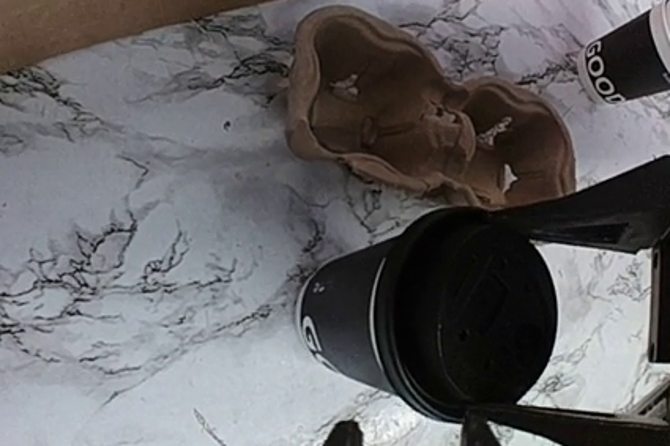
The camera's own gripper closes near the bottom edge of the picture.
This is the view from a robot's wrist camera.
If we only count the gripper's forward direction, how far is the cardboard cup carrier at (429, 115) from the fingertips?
235 mm
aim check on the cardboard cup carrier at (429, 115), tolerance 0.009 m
no
